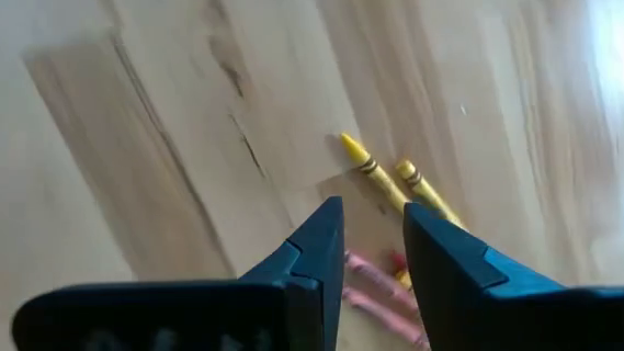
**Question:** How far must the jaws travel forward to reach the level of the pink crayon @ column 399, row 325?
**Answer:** about 0.064 meters

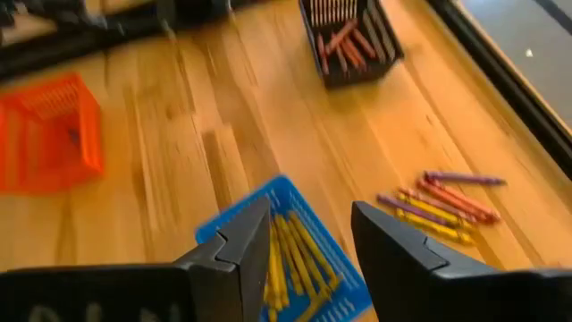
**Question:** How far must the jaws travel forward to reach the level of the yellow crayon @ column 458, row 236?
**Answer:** about 0.175 meters

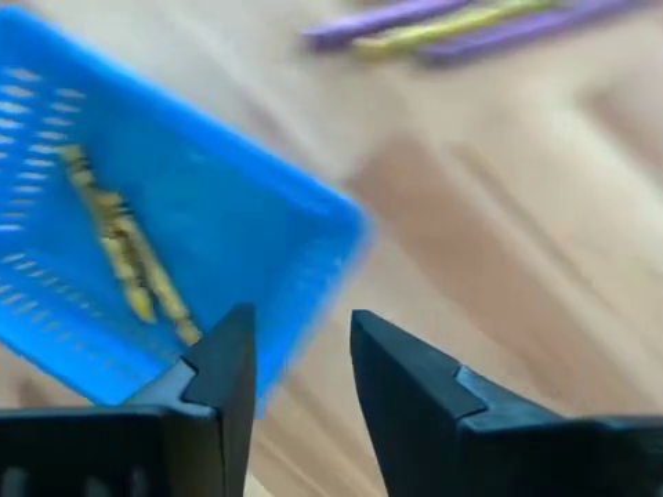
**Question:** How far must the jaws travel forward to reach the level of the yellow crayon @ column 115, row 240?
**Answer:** about 0.104 meters

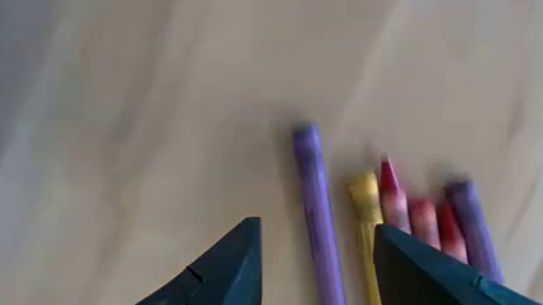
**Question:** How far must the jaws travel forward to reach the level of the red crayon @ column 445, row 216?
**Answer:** about 0.028 meters

